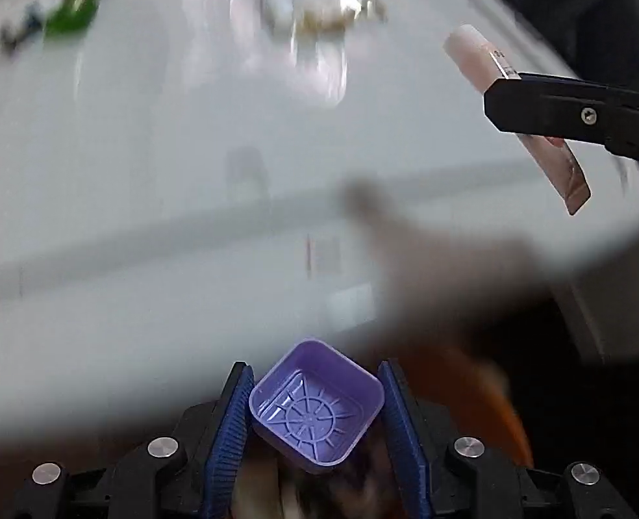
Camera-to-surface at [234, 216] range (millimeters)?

175 mm

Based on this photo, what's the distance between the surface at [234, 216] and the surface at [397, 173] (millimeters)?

88 mm

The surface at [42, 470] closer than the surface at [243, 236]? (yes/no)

yes

